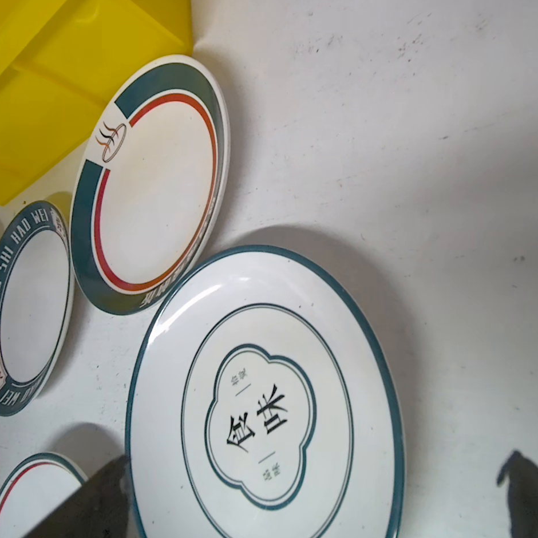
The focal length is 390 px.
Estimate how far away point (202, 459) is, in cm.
22.9
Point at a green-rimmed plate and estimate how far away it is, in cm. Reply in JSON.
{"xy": [151, 176], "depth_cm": 30.0}
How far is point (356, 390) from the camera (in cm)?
18.4
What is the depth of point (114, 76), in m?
0.305
